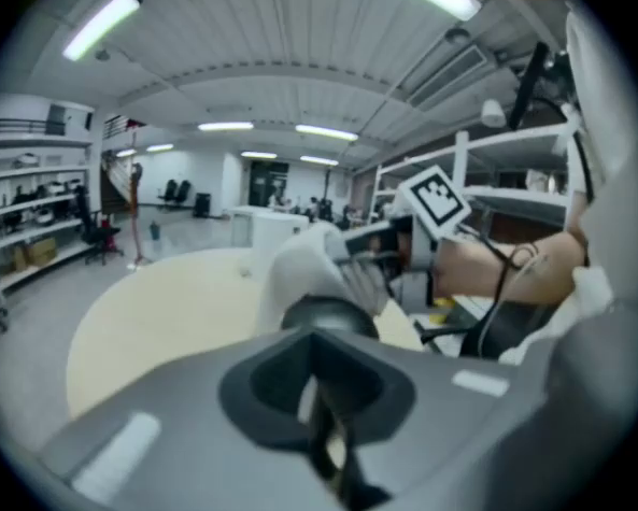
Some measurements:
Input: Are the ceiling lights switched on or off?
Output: The ceiling lights are switched on.
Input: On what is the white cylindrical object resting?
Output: On the round table
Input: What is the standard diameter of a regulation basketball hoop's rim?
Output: The rim of a regulation basketball hoop has an inner diameter of about 45.7 centimetres, or 18 inches.
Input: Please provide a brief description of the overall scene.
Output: The photo shows a wide, distorted view of a large indoor workspace with shelving on both sides and chairs in the background. A pale round table stands near the camera, and a person's arm reaches in from the right beside a square black-and-white marker. Part of a grey device fills the foreground.
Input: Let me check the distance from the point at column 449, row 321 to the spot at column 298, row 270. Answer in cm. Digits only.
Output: 192.5
